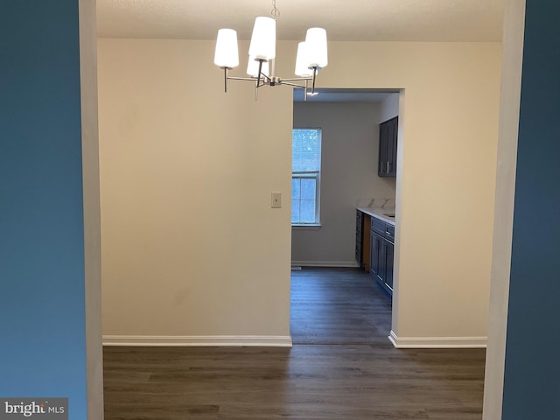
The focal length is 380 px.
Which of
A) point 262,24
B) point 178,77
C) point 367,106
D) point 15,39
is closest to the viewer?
point 15,39

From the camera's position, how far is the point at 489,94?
120 inches

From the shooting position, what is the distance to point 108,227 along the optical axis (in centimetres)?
312

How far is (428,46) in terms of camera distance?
9.94 feet

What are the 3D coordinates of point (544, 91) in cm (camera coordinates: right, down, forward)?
(75, -34, 109)

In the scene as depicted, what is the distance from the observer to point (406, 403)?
7.89 ft

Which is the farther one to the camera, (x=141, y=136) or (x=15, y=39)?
(x=141, y=136)

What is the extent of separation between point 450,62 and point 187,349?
3115mm

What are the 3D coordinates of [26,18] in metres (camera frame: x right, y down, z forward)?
(-0.66, -0.50, 1.00)

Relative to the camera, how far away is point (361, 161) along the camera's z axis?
19.8 ft

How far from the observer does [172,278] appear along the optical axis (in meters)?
3.17

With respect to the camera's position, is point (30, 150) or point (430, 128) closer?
point (30, 150)

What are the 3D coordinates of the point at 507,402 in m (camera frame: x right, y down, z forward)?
(0.69, 0.59, 1.17)

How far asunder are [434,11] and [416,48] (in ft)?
1.91

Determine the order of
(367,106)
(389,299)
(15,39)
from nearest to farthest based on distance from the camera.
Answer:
(15,39)
(389,299)
(367,106)

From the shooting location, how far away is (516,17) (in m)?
1.13

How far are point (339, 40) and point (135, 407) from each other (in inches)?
116

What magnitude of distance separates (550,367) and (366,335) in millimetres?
2402

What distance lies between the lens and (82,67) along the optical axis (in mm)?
1023

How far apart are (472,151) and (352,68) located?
1.17m

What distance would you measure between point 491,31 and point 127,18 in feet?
8.43

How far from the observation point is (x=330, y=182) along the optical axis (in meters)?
6.09

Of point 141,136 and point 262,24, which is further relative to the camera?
point 141,136
